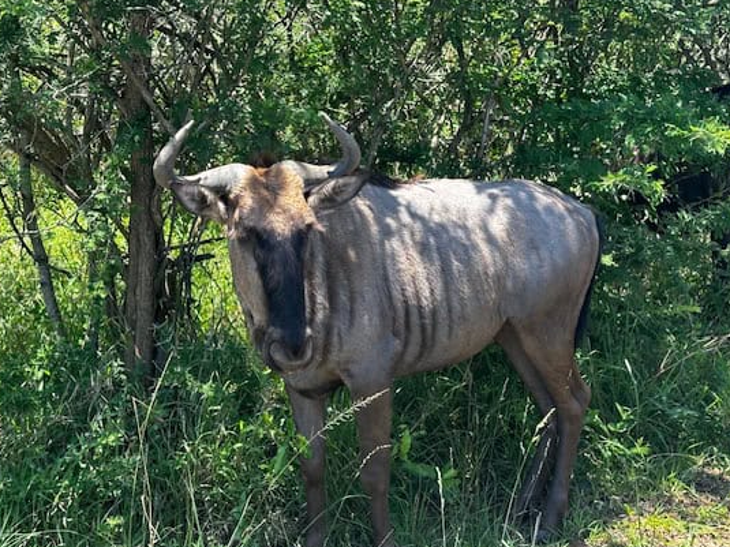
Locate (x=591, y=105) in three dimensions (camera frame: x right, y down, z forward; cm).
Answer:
(109, -81, 497)

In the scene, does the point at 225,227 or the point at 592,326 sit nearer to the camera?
the point at 225,227

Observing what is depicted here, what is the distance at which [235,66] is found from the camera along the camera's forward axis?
464 cm

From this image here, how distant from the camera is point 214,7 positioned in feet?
15.0

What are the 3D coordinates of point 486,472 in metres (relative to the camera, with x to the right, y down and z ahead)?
(0.58, 0.96, 4.93)

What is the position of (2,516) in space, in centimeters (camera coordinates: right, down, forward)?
(-146, 98, 413)

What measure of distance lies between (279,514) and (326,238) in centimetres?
126

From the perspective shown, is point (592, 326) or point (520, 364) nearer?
point (520, 364)

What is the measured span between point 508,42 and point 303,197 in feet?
6.41

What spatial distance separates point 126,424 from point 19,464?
1.55 ft

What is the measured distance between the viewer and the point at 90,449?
14.1 ft

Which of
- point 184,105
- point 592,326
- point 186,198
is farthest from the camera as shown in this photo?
point 592,326

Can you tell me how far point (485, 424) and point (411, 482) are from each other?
53cm

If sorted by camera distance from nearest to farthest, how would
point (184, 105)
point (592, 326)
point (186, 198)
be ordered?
point (186, 198)
point (184, 105)
point (592, 326)

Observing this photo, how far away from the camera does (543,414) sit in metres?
4.82

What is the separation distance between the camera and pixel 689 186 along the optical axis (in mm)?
6156

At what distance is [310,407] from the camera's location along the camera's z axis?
424 cm

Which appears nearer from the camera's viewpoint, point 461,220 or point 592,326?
point 461,220

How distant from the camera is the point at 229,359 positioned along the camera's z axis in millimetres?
4942

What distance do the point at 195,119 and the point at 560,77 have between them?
2087 millimetres

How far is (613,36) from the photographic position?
5327 mm

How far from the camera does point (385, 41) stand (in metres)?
4.96

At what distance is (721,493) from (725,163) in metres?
2.02
